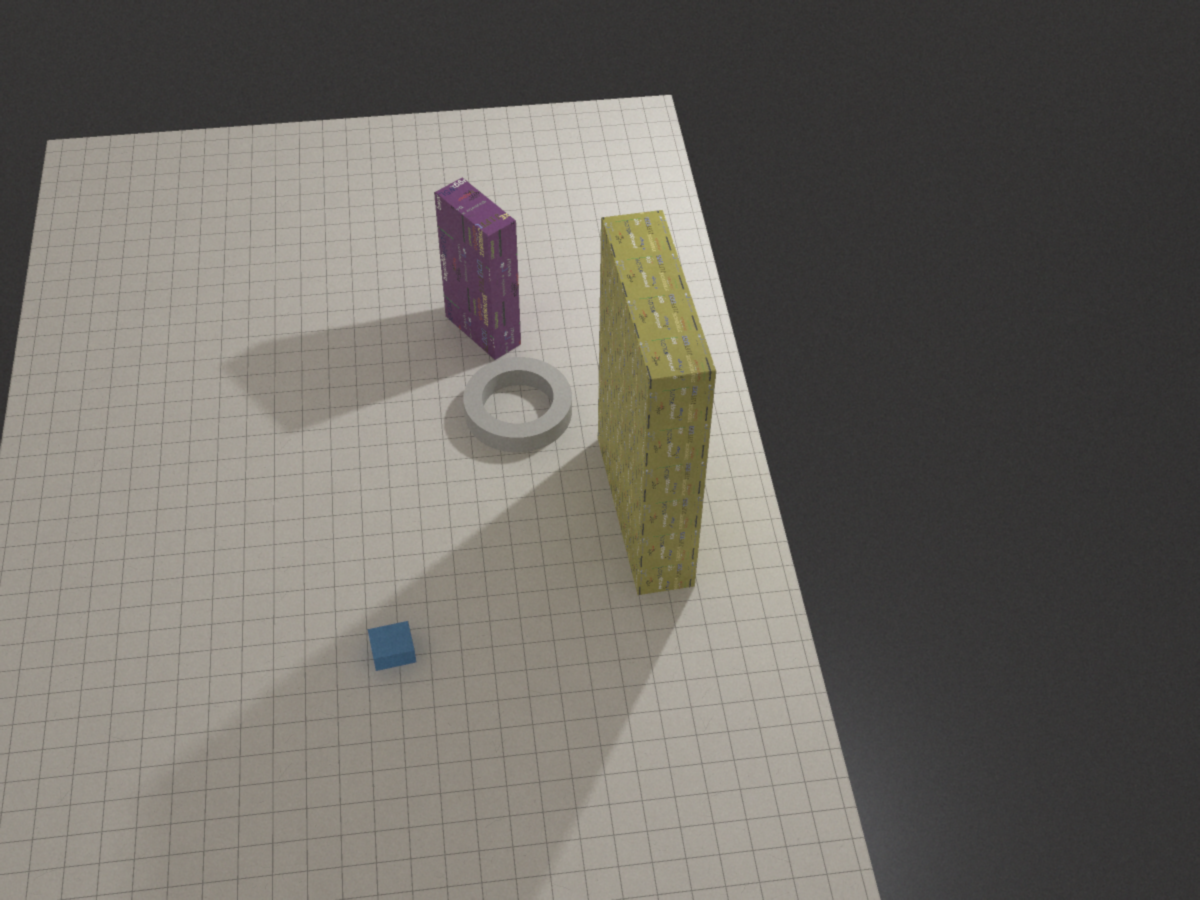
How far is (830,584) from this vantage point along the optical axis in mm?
2287

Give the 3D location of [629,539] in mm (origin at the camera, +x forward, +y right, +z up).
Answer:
(1504, 29, -87)

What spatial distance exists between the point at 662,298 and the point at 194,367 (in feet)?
2.024

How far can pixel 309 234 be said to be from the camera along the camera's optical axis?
6.008ft

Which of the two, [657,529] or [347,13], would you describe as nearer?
[657,529]

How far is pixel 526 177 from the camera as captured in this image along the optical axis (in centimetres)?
190.2

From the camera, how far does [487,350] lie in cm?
170.4

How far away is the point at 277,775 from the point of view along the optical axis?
1376mm

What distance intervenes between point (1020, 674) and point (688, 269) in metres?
0.821

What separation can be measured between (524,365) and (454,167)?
14.57 inches

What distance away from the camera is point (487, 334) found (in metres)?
1.683

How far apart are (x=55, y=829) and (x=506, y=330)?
68.1cm

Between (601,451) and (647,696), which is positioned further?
(601,451)

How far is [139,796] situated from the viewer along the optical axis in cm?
136.1

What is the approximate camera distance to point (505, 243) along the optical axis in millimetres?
1590

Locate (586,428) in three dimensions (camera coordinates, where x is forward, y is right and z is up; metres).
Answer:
(1.641, -0.014, 0.023)

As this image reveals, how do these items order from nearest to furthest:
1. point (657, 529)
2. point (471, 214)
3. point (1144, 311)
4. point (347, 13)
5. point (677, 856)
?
point (677, 856) → point (657, 529) → point (471, 214) → point (1144, 311) → point (347, 13)
